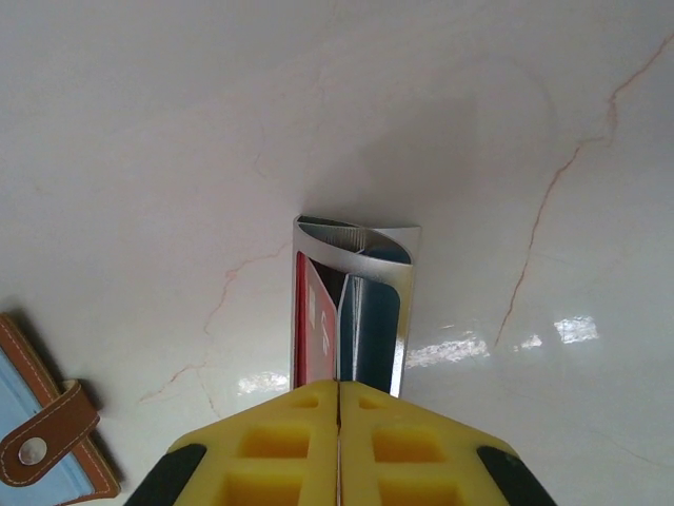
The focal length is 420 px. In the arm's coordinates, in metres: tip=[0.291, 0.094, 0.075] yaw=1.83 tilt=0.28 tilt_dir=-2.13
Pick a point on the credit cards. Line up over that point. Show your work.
Credit cards: pixel (369, 307)
Where the gripper would land: (353, 362)
Offset right in the picture ≈ 0.004 m
Offset up in the picture ≈ 0.014 m
Picture right, in the arm's axes = (cos(yaw), sin(yaw)) = (cos(1.83), sin(1.83)) = (-0.256, 0.967)
Picture up, in the arm's axes = (-sin(yaw), cos(yaw)) = (-0.967, -0.256)
Move = offset right × picture right + offset up × picture up = 0.004 × (-0.256, 0.967) + 0.014 × (-0.967, -0.256) = (-0.015, 0.000) m
Target = tip + move = (0.291, 0.094) + (-0.015, 0.000) = (0.276, 0.094) m
Distance to move = √((-0.015)² + 0.000²) = 0.015 m
Already lined up (within 0.02 m)? 0.015 < 0.02, so yes
